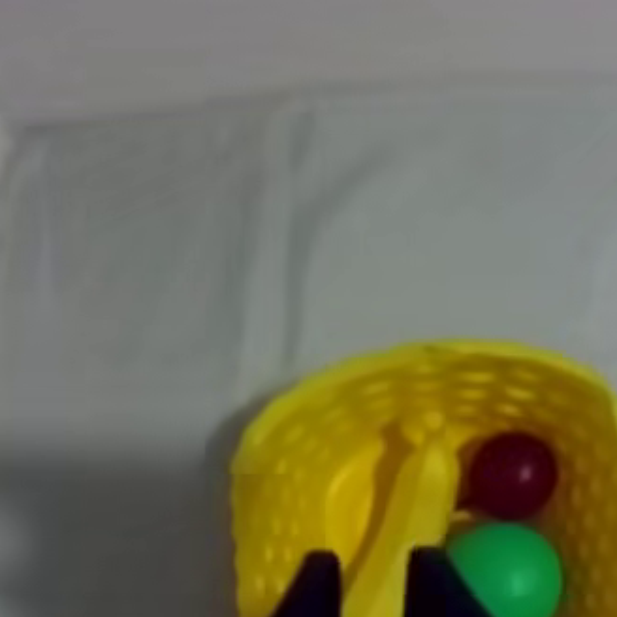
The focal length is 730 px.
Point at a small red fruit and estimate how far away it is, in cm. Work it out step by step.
Pixel: (512, 476)
Edge pixels: (466, 463), (553, 488)
Apparent size = √((553 - 466)² + (488 - 463)²) = 91 px
Physical size ≈ 4.9 cm
Distance = focal length × physical size / apparent size = 730 × 4.9 / 91 = 39.3 cm
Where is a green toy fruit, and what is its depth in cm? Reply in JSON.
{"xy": [508, 576], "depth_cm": 34.1}
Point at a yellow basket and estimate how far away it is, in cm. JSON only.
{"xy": [288, 463], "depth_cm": 36.7}
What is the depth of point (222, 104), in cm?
51.2
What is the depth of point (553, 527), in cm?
37.4
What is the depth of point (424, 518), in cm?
38.0
